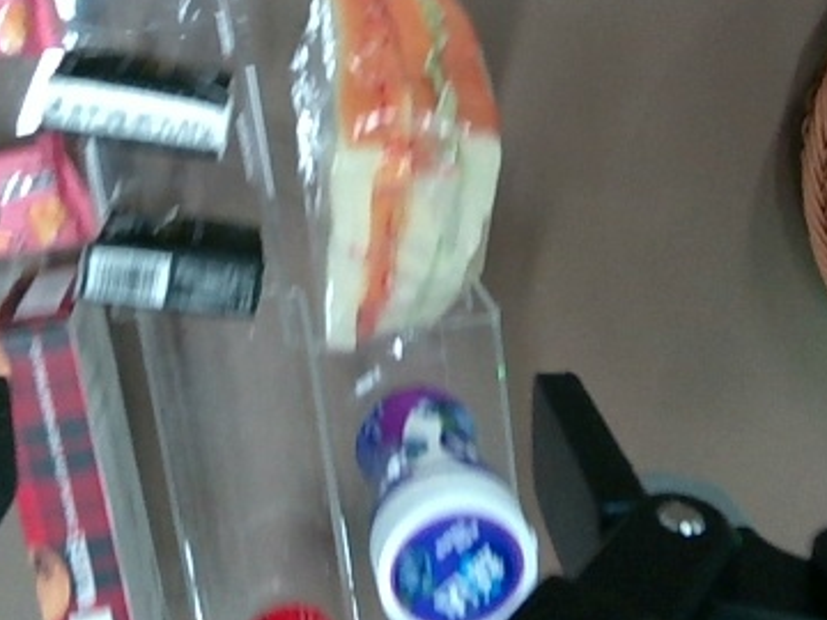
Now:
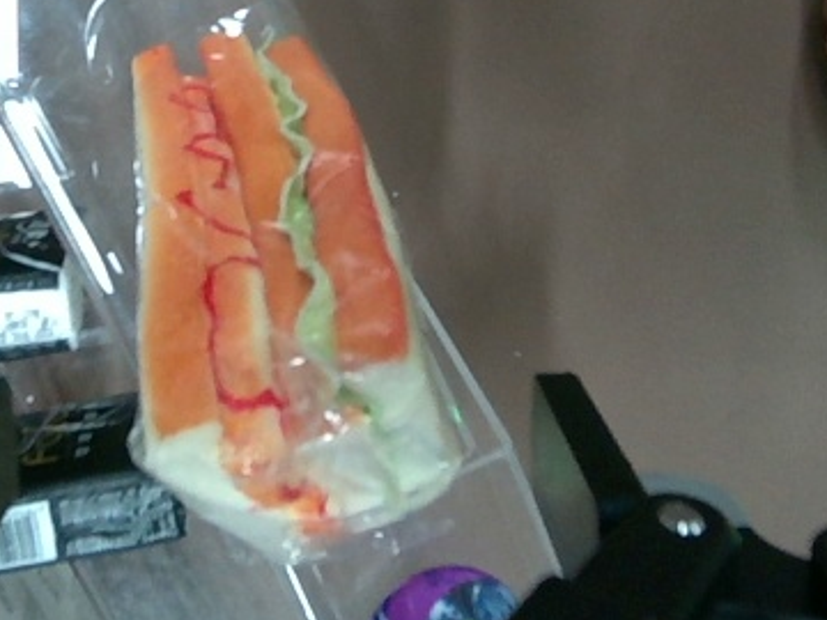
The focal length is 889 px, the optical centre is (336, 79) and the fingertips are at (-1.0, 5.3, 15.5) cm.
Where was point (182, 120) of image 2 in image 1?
[360, 7]
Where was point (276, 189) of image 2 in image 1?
[422, 56]
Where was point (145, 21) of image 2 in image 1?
out of view
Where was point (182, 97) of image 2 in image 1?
out of view
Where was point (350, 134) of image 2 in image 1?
[475, 39]
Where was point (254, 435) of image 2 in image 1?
[395, 165]
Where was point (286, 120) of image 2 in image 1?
[429, 22]
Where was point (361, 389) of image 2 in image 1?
[466, 153]
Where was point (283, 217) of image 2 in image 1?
[426, 69]
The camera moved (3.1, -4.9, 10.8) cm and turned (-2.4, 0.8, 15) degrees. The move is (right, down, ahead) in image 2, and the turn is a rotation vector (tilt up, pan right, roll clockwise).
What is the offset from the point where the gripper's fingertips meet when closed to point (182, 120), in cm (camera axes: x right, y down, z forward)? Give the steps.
In image 1: (360, 7)
Lens distortion: small
Without the rotation = (360, 7) rotated by (2.4, -0.8, -15) degrees = (323, -32)
Parallax in y = -32 − 120 = -152 px
Pixels from centre = -32 − 79 = -111 px
Depth = (focal length × move down − pixels from centre × move ahead) / parallax = (889 × (-4.9) − (-111) × 10.8) / (-152) = (-4356.1 − (-1198.8)) / (-152) = -3157.3 / (-152) = 20.8 cm
Right of the camera = (x − centre x) × depth / focal length = (182 − 336) × 20.8 / 889 = -3.6 cm
Down from the camera = (y − centre y) × depth / focal length = (120 − 79) × 20.8 / 889 = 1.0 cm
Offset = (right, down, depth) − fingertips = (-3.6, 1.0, 20.8) − (-1.0, 5.3, 15.5) = (-2.6, -4.3, 5.3) cm
Between the fingers? no
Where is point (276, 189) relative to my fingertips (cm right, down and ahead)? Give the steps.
In image 1: (422, 56)
Lens distortion: small
Without the rotation = (422, 56) rotated by (2.4, -0.8, -15) degrees = (396, -1)
Parallax in y = -1 − 189 = -190 px
Pixels from centre = -1 − 79 = -80 px
Depth = (focal length × move down − pixels from centre × move ahead) / parallax = (889 × (-4.9) − (-80) × 10.8) / (-190) = (-4356.1 − (-864)) / (-190) = -3492.1 / (-190) = 18.4 cm
Right of the camera = (x − centre x) × depth / focal length = (276 − 336) × 18.4 / 889 = -1.2 cm
Down from the camera = (y − centre y) × depth / focal length = (189 − 79) × 18.4 / 889 = 2.3 cm
Offset = (right, down, depth) − fingertips = (-1.2, 2.3, 18.4) − (-1.0, 5.3, 15.5) = (-0.2, -3.0, 2.9) cm
Between the fingers? no
